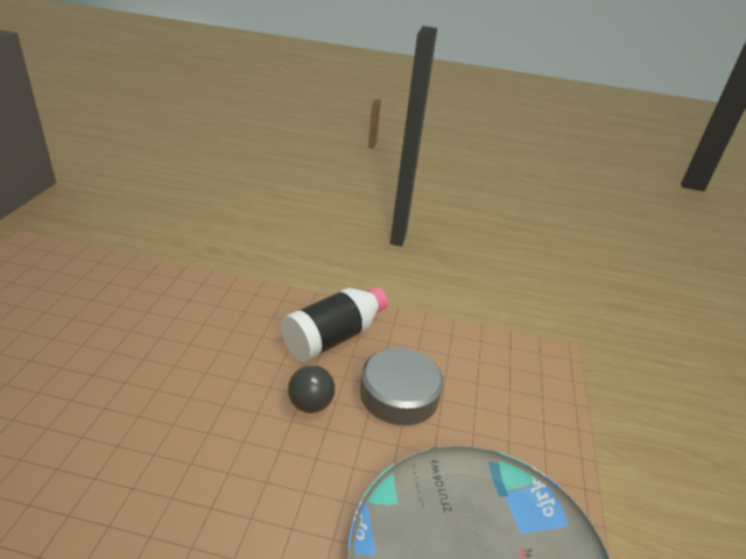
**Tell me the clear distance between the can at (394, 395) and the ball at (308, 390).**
approximately 3 cm

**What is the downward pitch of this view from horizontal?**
approximately 36°

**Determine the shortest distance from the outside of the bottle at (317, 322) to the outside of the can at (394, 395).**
approximately 4 cm

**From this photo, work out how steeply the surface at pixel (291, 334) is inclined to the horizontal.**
approximately 90°

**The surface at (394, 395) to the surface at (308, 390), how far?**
approximately 8 cm

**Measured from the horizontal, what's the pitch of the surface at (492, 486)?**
approximately 1°

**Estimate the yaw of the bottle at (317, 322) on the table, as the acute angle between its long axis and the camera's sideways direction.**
approximately 42°

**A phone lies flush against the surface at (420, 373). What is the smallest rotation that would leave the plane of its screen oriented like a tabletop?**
approximately 0°

